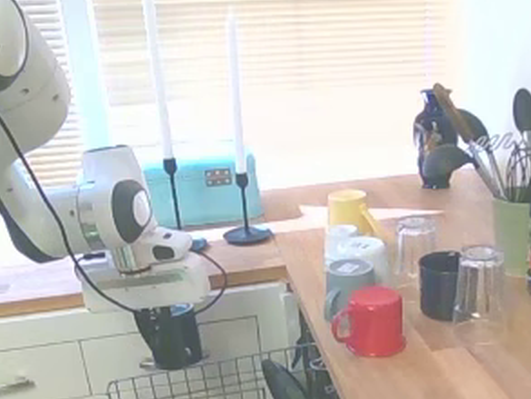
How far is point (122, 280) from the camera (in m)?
1.106
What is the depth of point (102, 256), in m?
1.105
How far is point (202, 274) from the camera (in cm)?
110.3
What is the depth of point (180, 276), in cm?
109.1
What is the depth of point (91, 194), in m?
0.942
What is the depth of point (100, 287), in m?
1.114
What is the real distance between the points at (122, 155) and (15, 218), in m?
0.175
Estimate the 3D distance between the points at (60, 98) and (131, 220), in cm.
22.2
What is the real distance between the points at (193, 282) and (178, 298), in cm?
4.1
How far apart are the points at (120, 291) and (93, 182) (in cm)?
21.2
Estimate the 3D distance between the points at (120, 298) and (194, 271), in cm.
13.5
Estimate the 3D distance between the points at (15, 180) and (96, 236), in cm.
12.3
